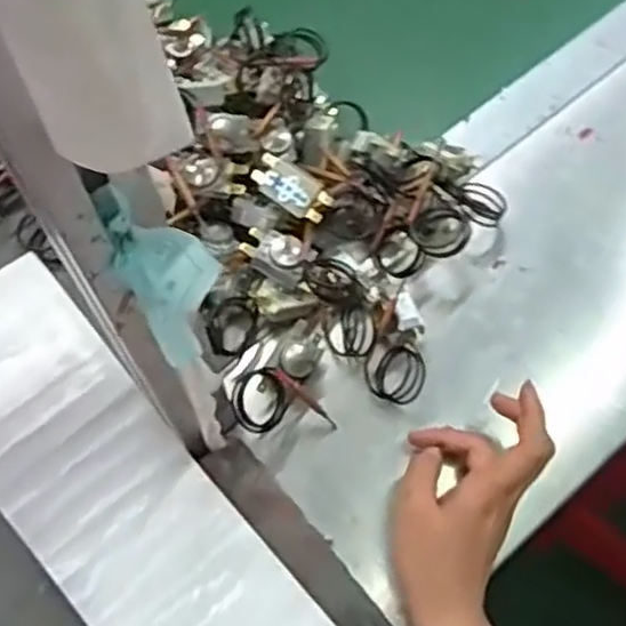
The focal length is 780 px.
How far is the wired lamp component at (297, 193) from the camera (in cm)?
56.0
